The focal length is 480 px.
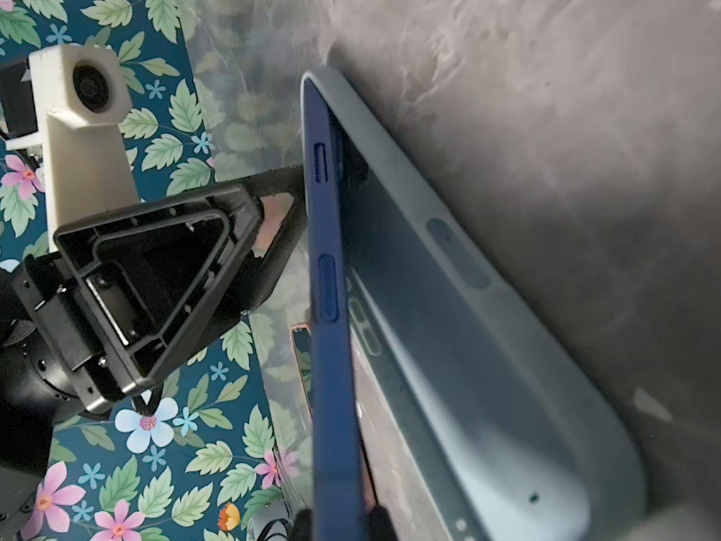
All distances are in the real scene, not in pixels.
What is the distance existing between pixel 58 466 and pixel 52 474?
12mm

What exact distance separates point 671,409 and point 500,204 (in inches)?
1.77

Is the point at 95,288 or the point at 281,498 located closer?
the point at 95,288

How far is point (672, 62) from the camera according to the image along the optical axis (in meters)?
0.062

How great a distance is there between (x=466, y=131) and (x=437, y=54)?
0.73 inches

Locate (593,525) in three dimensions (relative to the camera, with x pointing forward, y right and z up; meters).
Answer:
(0.081, 0.038, -0.039)

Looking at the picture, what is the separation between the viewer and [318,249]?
11.0 centimetres

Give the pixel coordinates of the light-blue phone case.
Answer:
[459,362]

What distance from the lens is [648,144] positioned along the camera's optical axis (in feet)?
0.223

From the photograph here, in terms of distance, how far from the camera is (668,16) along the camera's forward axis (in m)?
0.061

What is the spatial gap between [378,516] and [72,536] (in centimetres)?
80.3

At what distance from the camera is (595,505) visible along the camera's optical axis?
7.9 cm

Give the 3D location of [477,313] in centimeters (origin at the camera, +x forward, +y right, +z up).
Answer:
(9.7, 2.3, -0.8)

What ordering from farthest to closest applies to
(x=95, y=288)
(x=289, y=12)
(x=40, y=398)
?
(x=40, y=398) > (x=289, y=12) > (x=95, y=288)

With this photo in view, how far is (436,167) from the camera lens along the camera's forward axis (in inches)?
4.74

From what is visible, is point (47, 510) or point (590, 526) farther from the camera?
point (47, 510)

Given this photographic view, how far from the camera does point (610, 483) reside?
0.260 feet

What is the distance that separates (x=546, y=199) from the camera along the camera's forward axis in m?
0.088

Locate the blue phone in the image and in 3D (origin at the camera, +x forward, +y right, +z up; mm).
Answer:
(327,318), at (95, -6, -9)
